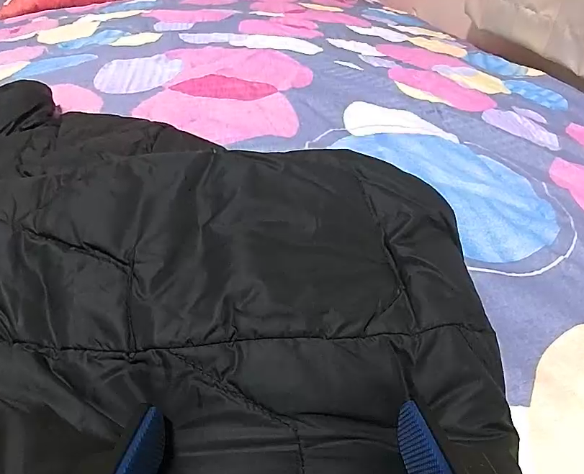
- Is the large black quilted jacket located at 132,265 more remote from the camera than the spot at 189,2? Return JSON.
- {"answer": false}
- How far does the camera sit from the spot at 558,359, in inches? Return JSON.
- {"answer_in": 5.8}
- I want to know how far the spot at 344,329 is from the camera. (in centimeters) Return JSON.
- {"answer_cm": 12.5}
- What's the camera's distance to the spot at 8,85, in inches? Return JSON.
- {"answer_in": 9.8}
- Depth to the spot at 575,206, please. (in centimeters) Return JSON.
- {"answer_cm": 25.5}
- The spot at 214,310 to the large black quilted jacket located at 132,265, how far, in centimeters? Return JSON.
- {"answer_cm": 3.3}
